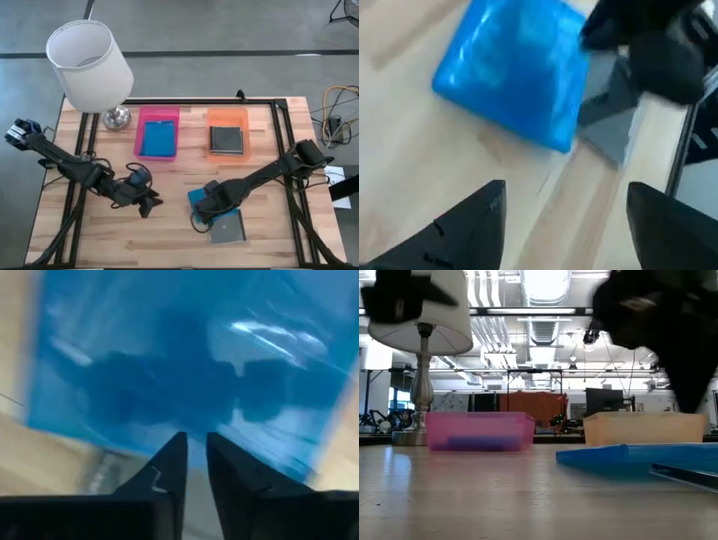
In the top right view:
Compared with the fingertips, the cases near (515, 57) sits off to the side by 33 mm to the left.
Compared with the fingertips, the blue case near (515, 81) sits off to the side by 33 mm to the left.
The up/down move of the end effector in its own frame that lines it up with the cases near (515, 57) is 16 mm up.
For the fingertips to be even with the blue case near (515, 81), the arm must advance 220 mm.
